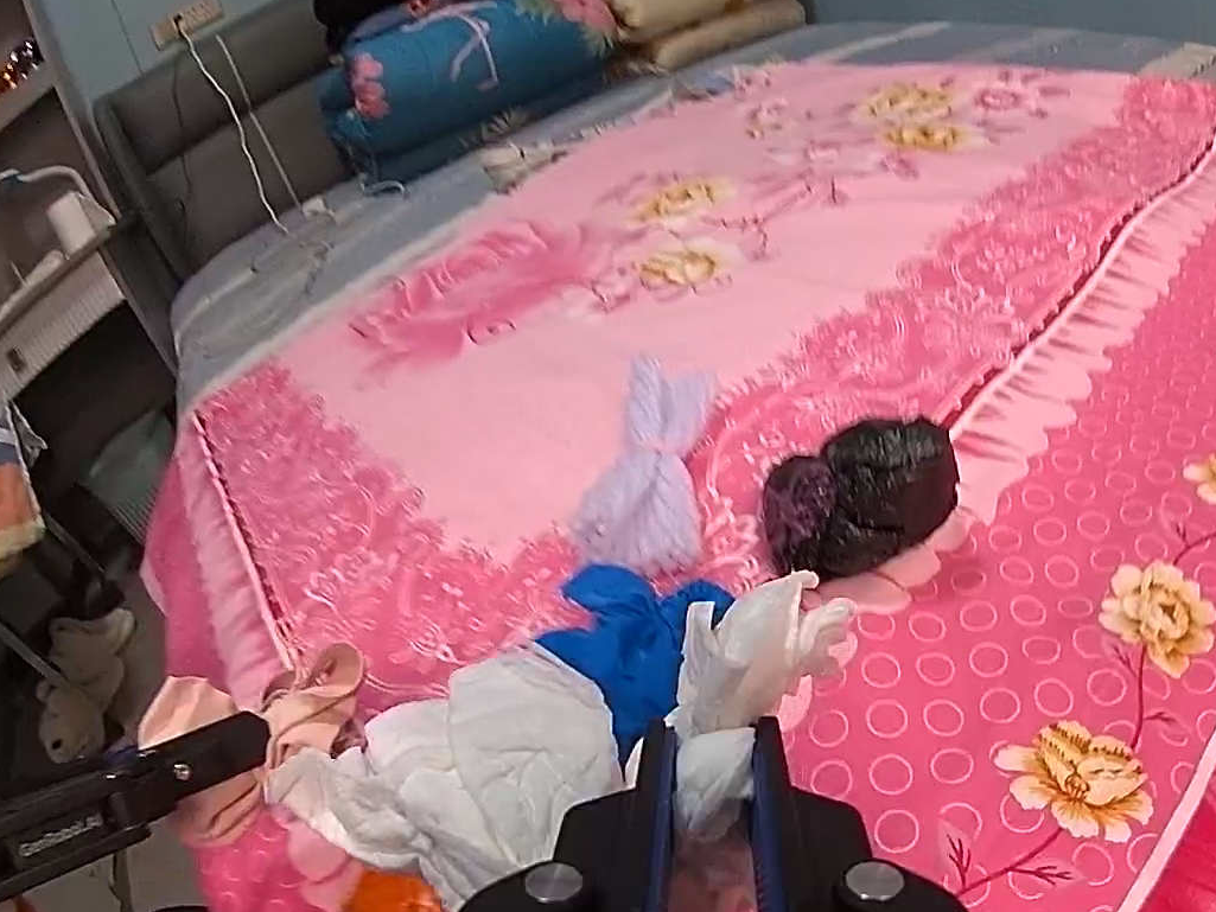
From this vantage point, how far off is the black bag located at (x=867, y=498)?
Approximately 26.8cm.
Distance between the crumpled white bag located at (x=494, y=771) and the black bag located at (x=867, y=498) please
Approximately 18.4cm.
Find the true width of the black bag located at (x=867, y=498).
Approximately 5.5cm.
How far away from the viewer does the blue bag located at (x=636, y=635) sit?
Approximately 25.8cm.
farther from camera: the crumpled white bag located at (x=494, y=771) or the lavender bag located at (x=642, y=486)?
The lavender bag.
